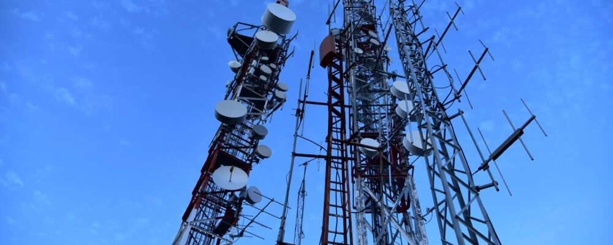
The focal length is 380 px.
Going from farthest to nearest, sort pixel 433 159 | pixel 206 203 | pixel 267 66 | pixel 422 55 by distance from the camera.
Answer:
pixel 267 66 → pixel 206 203 → pixel 422 55 → pixel 433 159

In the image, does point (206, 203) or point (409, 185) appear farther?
point (206, 203)

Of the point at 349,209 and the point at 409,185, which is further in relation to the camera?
the point at 409,185

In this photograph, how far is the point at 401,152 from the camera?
15781mm

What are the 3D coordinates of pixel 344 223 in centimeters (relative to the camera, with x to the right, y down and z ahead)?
(116, 308, 1141)

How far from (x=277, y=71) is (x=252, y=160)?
26.1ft

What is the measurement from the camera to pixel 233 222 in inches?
724

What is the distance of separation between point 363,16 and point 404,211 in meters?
13.2

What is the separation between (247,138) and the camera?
72.9 ft

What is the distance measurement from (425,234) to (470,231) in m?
5.58

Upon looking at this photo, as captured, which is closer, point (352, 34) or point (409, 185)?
point (409, 185)

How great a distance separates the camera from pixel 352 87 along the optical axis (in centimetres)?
1612

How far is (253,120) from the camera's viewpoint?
2339 cm

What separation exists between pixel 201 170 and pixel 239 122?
11.1 feet

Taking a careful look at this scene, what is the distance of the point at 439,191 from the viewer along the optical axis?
8227mm

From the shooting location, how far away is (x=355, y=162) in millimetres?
13711

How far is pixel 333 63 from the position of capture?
53.7 ft

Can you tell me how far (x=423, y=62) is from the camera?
1119 cm

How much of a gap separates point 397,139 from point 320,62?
15.5ft

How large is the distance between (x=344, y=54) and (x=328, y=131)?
619 centimetres

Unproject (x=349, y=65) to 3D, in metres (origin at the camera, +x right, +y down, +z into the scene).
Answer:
(2.04, -2.70, 17.69)

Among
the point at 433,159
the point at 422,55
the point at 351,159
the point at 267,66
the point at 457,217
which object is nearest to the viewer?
the point at 457,217

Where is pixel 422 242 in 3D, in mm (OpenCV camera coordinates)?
(3829, 3951, 12375)
